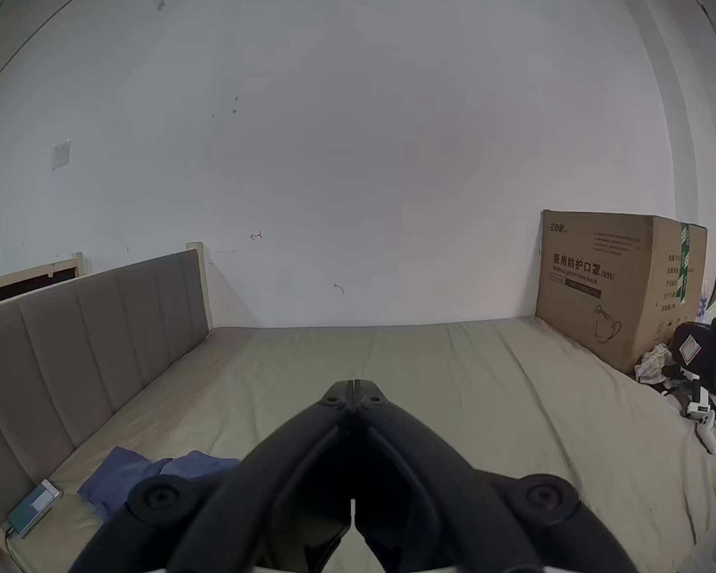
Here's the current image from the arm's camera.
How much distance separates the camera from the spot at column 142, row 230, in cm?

103.2

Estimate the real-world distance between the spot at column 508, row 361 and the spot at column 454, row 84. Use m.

1.082

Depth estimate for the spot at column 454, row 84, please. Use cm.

91.0

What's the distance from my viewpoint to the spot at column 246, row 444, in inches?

19.3

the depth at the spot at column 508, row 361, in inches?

31.1

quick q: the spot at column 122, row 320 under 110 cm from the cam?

yes

